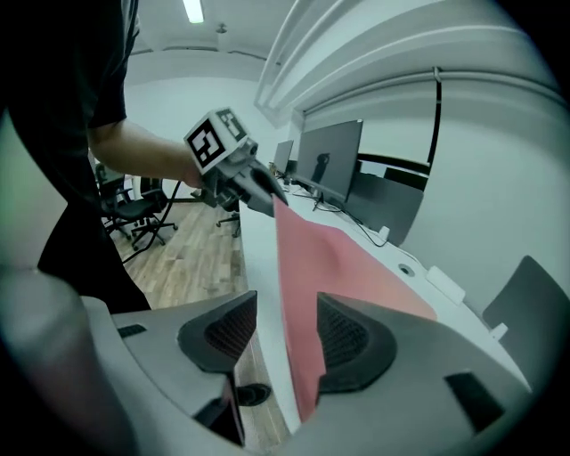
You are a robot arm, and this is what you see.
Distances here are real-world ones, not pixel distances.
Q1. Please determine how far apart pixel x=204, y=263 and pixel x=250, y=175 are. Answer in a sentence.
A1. I'd say 1346 millimeters.

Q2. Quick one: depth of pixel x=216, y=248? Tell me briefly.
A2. Around 1439 millimeters.

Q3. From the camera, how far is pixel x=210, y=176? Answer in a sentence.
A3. I'd say 175 millimeters.

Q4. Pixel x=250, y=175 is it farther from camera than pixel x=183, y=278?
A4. no

